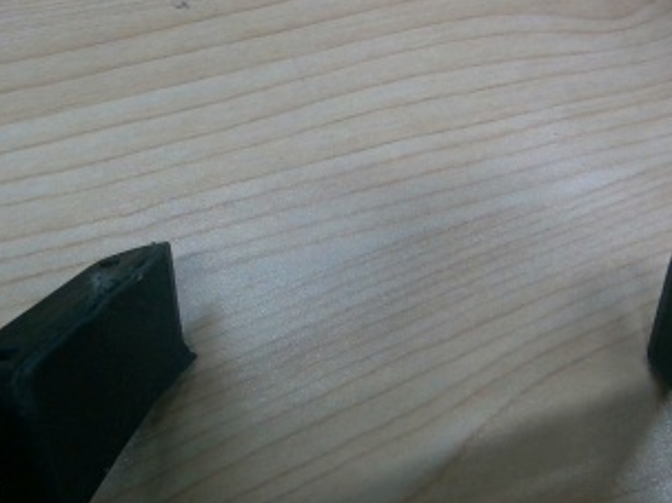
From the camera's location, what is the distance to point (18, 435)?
5.9 cm

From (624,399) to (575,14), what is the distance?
10.9cm

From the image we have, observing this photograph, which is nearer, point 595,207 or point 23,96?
point 595,207

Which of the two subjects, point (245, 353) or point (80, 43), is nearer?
point (245, 353)

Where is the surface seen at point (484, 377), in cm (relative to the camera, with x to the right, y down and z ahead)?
(3.1, 2.7, 10.0)

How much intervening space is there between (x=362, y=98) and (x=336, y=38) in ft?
0.073

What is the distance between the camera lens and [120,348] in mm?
73

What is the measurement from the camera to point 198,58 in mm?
135

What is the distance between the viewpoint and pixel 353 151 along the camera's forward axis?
121mm

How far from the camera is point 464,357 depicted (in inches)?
4.00

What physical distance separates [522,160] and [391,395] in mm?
66

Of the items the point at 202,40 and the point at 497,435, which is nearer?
the point at 497,435

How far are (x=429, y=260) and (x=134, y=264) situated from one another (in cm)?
6.2

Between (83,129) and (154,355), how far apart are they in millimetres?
77

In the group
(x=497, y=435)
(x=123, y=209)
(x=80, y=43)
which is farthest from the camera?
(x=80, y=43)

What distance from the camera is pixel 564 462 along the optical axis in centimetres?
9.3

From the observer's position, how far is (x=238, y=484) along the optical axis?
95 millimetres

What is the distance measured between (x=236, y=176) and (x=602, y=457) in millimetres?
102

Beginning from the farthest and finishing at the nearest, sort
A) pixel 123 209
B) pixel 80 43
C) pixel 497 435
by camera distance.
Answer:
1. pixel 80 43
2. pixel 123 209
3. pixel 497 435

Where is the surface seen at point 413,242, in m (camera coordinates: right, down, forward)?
(0.018, -0.002, 0.111)

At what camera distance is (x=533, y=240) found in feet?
0.362

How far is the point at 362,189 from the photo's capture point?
0.384 ft

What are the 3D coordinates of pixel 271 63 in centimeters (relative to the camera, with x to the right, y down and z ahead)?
(-1.7, -5.2, 13.3)
